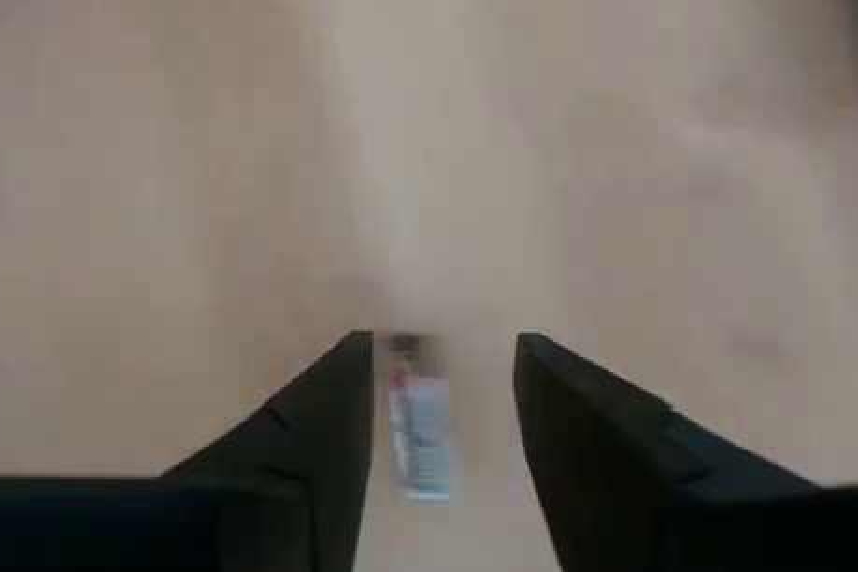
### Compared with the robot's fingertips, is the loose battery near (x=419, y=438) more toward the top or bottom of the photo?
Bottom.

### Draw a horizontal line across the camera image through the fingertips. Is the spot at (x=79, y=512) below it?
Yes.

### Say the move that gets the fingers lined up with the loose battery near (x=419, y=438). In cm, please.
Left 0.4cm, down 4.8cm.

